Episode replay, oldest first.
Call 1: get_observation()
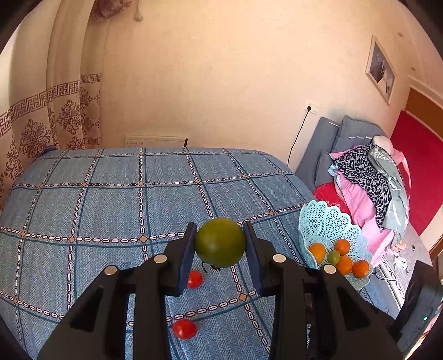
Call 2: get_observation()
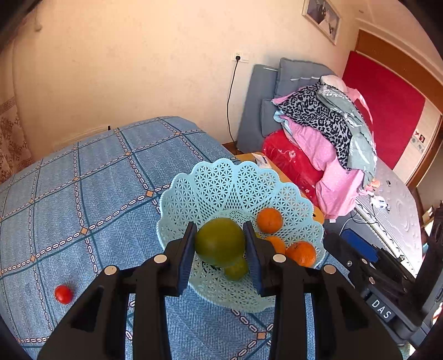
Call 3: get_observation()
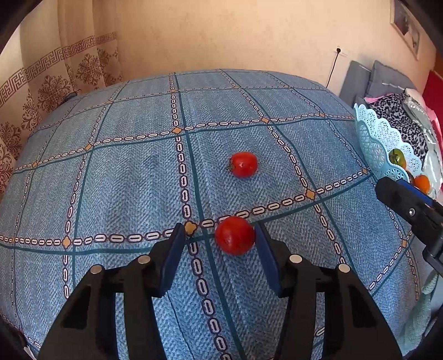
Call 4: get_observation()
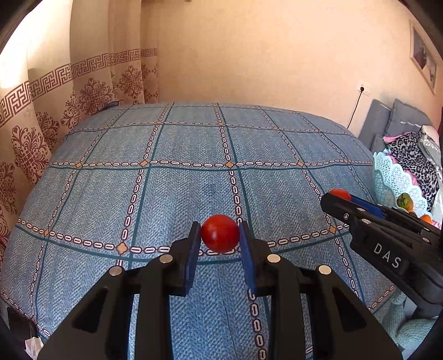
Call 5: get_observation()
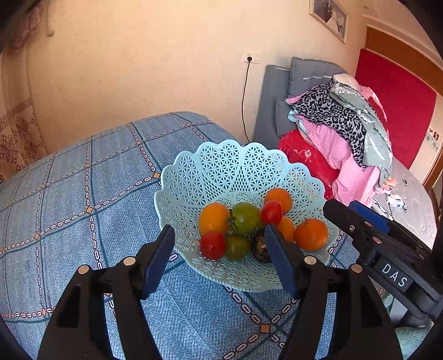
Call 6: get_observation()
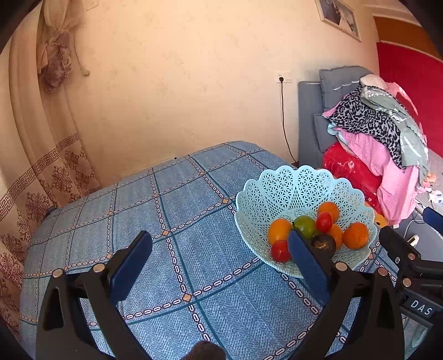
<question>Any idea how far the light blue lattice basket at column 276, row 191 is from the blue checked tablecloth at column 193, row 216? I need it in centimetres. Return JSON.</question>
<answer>{"result_cm": 15.9}</answer>
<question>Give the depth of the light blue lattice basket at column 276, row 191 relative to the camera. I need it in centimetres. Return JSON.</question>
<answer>{"result_cm": 29.4}</answer>
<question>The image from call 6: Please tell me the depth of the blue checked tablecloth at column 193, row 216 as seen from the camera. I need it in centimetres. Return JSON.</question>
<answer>{"result_cm": 31.0}</answer>
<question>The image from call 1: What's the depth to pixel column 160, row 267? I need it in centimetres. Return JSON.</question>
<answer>{"result_cm": 7.0}</answer>
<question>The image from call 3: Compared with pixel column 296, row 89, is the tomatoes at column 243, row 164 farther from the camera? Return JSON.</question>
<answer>{"result": false}</answer>
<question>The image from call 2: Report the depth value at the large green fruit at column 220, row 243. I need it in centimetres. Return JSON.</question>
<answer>{"result_cm": 10.0}</answer>
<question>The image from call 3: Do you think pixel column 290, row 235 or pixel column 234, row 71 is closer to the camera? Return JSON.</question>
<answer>{"result": "pixel column 290, row 235"}</answer>
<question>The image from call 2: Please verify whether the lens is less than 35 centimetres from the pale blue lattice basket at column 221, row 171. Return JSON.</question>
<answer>{"result": true}</answer>
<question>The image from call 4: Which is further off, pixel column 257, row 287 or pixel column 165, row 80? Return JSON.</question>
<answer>{"result": "pixel column 165, row 80"}</answer>
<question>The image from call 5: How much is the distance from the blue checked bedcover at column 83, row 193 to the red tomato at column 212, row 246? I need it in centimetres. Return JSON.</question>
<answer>{"result_cm": 23.8}</answer>
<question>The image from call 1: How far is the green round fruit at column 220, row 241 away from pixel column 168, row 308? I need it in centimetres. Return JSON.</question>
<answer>{"result_cm": 15.6}</answer>
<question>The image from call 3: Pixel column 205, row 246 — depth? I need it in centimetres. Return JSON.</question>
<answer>{"result_cm": 12.5}</answer>
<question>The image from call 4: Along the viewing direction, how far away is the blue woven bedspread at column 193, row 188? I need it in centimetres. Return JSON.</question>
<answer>{"result_cm": 21.2}</answer>
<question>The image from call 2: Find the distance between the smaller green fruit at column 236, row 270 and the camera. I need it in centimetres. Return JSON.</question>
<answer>{"result_cm": 17.3}</answer>
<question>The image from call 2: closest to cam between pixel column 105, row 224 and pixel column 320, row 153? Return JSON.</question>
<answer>{"result": "pixel column 105, row 224"}</answer>
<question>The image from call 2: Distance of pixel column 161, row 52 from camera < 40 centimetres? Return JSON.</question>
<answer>{"result": false}</answer>
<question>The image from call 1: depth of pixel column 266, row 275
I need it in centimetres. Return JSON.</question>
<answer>{"result_cm": 7.0}</answer>
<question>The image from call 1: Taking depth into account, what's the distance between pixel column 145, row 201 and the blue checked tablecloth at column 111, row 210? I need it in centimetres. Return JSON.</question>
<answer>{"result_cm": 6.9}</answer>
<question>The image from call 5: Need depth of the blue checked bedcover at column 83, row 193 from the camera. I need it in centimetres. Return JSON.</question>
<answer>{"result_cm": 22.0}</answer>
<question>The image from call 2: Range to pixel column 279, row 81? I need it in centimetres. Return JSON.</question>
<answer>{"result_cm": 119.3}</answer>
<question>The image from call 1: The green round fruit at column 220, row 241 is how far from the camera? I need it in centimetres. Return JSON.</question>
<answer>{"result_cm": 10.2}</answer>
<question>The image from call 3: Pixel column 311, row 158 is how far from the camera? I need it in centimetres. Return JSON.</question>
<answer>{"result_cm": 19.4}</answer>
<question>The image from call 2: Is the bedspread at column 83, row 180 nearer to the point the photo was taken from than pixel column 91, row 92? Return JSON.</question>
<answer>{"result": true}</answer>
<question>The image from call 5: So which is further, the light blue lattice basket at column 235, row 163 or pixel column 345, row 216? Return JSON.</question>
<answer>{"result": "light blue lattice basket at column 235, row 163"}</answer>
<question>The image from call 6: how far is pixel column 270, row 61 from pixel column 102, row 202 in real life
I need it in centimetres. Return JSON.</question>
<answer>{"result_cm": 136.4}</answer>
